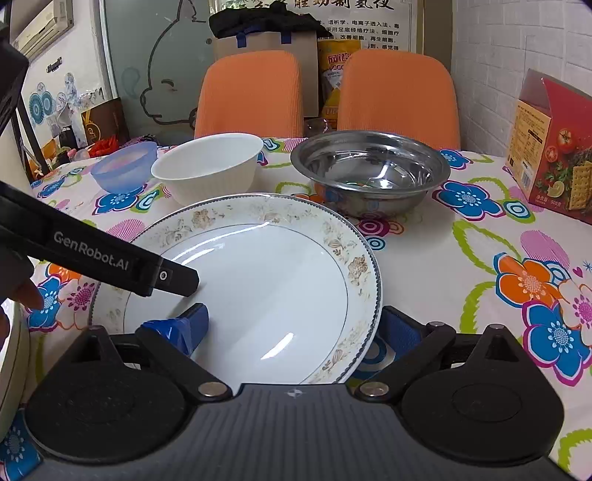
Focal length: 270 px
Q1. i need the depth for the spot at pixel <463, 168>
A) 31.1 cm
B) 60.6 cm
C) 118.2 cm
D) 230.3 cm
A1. A) 31.1 cm

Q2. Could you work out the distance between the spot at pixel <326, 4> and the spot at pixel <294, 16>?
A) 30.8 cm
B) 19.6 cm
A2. B) 19.6 cm

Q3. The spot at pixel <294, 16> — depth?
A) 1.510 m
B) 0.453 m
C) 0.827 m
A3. C) 0.827 m

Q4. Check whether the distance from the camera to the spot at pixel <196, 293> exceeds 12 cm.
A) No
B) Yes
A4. B) Yes

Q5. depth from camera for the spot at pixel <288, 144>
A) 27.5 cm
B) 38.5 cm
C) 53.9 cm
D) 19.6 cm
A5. B) 38.5 cm

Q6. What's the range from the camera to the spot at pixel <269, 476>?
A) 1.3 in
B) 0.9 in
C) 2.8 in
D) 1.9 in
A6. A) 1.3 in

